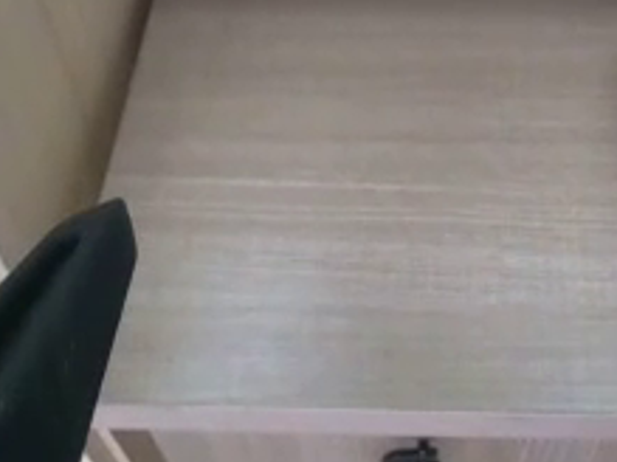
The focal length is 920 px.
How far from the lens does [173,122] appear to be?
537mm

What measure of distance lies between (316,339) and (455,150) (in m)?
0.137

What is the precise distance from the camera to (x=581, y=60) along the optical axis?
0.547 m

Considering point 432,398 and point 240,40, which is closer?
point 432,398

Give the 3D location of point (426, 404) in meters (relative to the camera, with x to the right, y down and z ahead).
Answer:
(0.055, 0.080, 0.427)

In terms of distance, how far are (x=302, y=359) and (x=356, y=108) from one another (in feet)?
0.529

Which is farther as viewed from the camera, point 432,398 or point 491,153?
point 491,153

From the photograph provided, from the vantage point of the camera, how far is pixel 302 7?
0.587 meters

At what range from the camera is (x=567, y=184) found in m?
0.494

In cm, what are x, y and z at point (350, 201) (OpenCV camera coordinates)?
(2.3, -1.5, 49.7)

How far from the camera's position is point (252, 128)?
1.745 ft

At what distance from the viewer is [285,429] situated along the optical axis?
448 millimetres

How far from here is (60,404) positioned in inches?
4.24

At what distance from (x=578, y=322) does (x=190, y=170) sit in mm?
220

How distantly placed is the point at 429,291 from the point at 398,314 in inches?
0.79

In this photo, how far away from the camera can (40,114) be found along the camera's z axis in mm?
490

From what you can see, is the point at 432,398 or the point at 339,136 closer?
the point at 432,398

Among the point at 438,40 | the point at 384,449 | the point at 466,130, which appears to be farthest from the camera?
the point at 438,40

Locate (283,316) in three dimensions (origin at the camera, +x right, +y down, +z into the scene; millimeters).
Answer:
(-11, 43, 459)

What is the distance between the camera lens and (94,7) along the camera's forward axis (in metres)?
0.543

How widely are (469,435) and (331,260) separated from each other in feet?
0.362

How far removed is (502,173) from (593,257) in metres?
0.069

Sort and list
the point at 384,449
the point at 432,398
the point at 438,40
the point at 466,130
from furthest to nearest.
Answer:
the point at 438,40, the point at 466,130, the point at 384,449, the point at 432,398
